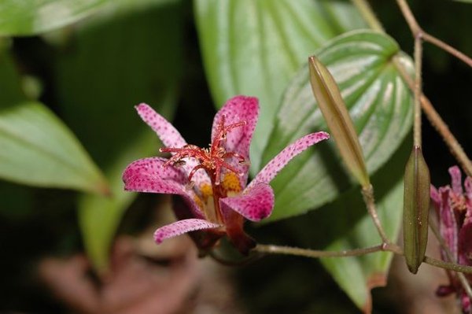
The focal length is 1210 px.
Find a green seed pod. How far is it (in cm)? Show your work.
Position in the image: (338, 119)
Edge pixels: (311, 56), (366, 186)
Size in pixels = √((366 - 311)² + (186 - 56)²) = 141 px
Real size ≈ 2.7 cm
Distance from the camera = focal length × real size / size in pixels = 1210 × 2.7 / 141 = 23.2 cm
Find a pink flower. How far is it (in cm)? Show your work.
Position in the image: (212, 176)
Edge pixels: (126, 189), (327, 137)
Size in pixels = √((327 - 126)² + (189 - 137)²) = 208 px
Real size ≈ 4.1 cm
Distance from the camera = focal length × real size / size in pixels = 1210 × 4.1 / 208 = 23.9 cm
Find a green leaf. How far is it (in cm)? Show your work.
Position in the image: (365, 109)
Edge pixels: (275, 219), (392, 40)
Size in pixels = √((392 - 275)² + (219 - 40)²) = 214 px
Real size ≈ 4.6 cm
Distance from the camera = focal length × real size / size in pixels = 1210 × 4.6 / 214 = 26.0 cm
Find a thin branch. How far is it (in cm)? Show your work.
Position in the image: (315, 252)
Edge pixels: (253, 249), (381, 250)
Size in pixels = √((381 - 253)² + (250 - 249)²) = 128 px
Real size ≈ 2.5 cm
Distance from the camera = focal length × real size / size in pixels = 1210 × 2.5 / 128 = 23.6 cm
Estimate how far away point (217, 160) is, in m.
0.24
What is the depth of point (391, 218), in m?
0.27
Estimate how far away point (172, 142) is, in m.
0.24
